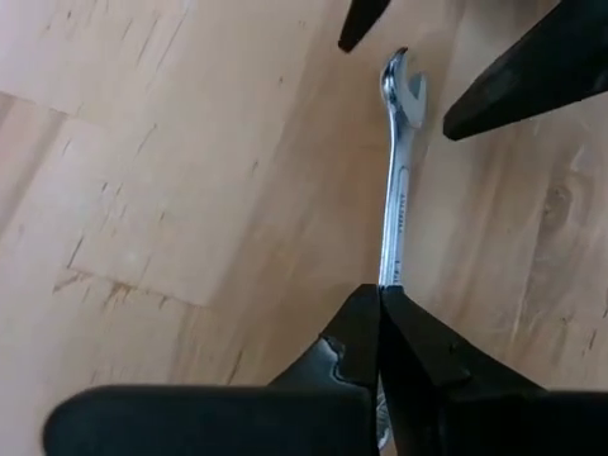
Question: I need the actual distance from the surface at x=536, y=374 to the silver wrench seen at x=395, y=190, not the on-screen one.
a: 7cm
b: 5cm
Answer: a

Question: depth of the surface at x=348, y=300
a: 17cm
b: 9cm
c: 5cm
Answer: b

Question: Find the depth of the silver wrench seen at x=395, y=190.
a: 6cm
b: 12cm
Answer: b

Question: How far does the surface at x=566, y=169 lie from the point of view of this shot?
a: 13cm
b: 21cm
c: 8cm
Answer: a

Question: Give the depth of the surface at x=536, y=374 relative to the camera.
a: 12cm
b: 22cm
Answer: a

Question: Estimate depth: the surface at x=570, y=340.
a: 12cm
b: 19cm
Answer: a

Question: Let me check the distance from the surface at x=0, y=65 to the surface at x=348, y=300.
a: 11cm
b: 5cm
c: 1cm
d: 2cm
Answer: a

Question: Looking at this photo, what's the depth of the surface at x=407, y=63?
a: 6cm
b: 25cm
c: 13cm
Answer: c

